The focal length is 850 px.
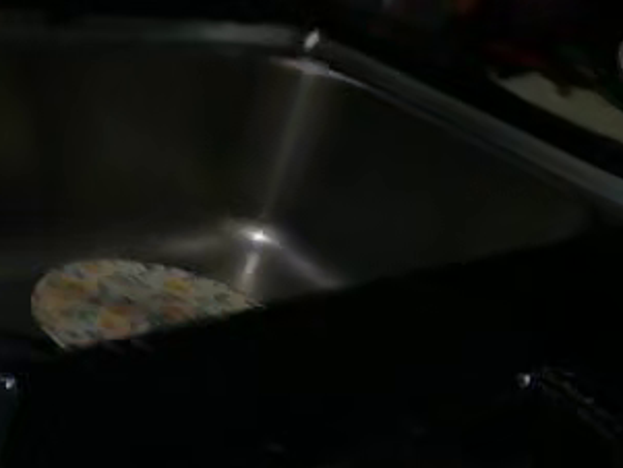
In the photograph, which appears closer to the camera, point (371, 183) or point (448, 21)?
point (371, 183)

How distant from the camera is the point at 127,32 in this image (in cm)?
66.6

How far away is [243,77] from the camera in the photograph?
747mm

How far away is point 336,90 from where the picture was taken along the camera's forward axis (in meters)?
0.771

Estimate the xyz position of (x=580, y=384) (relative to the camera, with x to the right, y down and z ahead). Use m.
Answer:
(0.031, 0.018, 0.102)

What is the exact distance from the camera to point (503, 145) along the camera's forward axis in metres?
0.708

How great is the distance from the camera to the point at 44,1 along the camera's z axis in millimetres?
620

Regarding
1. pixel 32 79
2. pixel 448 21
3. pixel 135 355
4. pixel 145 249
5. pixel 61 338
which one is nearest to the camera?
pixel 135 355

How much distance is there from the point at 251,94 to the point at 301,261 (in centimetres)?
15.6

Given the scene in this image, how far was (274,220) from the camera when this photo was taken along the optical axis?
2.610ft

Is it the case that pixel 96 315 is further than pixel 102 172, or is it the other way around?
pixel 102 172

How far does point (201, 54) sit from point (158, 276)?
20.1 cm

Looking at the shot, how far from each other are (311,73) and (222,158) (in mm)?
108

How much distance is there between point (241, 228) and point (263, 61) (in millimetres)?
153

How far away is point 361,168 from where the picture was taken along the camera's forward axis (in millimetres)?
758

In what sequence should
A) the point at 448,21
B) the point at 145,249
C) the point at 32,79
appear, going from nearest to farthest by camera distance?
the point at 32,79 < the point at 145,249 < the point at 448,21

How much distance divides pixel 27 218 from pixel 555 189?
0.407 metres

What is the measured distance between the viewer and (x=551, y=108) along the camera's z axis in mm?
730

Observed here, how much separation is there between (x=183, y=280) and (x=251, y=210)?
7.15 inches

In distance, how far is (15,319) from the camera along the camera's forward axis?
0.611m

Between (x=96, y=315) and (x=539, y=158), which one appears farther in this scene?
(x=539, y=158)

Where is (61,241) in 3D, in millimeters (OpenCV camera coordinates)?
(-206, 5, 681)

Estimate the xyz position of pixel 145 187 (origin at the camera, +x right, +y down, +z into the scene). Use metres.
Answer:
(-0.143, -0.041, 0.724)
